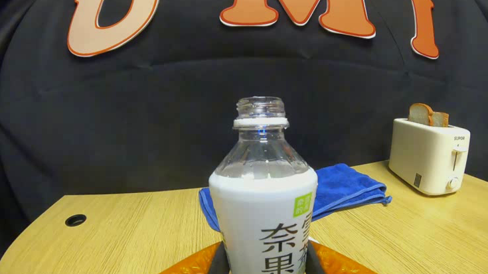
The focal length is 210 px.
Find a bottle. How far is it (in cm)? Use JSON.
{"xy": [265, 229], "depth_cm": 9.1}
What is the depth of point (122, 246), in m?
0.25
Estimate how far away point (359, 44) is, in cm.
41.3
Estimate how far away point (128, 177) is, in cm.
42.3
